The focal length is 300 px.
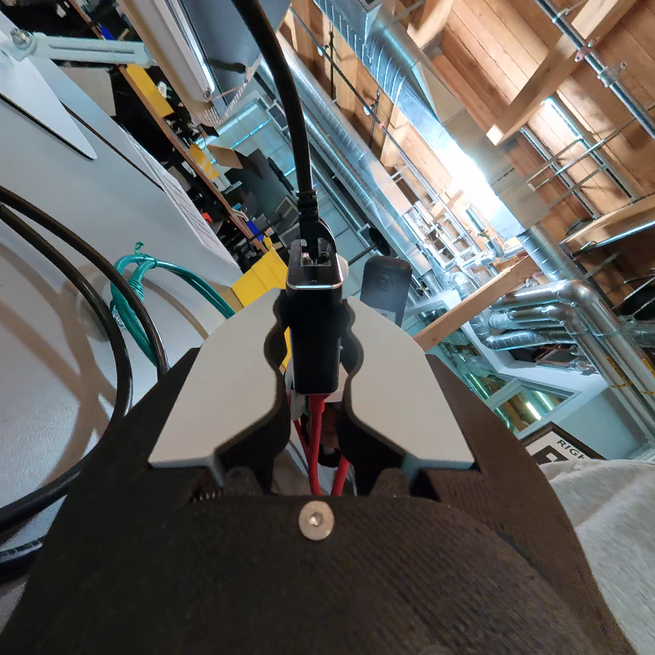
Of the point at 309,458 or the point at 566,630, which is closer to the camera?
the point at 566,630

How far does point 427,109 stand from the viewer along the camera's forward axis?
2.512 m

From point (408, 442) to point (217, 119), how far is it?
17.05 inches

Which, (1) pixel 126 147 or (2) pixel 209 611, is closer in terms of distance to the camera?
(2) pixel 209 611

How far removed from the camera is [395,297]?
282 millimetres

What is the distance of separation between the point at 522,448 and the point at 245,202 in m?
4.208

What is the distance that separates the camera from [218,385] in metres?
0.081

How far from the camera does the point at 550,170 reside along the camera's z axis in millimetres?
2865

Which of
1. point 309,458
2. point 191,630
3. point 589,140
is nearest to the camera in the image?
point 191,630

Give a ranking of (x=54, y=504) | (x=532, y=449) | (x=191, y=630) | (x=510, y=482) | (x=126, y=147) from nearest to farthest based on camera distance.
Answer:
1. (x=191, y=630)
2. (x=510, y=482)
3. (x=54, y=504)
4. (x=126, y=147)
5. (x=532, y=449)

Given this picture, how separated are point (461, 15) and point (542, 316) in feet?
9.331

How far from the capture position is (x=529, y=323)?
3.187m

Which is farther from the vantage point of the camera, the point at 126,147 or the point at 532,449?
the point at 532,449

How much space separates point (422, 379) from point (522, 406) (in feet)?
16.607

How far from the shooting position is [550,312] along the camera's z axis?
2593 millimetres

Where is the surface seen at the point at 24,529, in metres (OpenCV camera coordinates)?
(-0.084, 0.056, 0.081)

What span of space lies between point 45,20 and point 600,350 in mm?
5871

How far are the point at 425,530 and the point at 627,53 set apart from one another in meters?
3.267

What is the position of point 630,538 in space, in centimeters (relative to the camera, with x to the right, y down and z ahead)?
(25.0, 17.4, 25.6)

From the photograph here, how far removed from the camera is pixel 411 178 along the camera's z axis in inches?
194.35

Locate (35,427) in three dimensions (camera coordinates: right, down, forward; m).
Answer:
(-0.099, 0.034, 0.100)

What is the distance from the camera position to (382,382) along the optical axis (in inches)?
3.25

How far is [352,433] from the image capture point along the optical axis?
0.073m
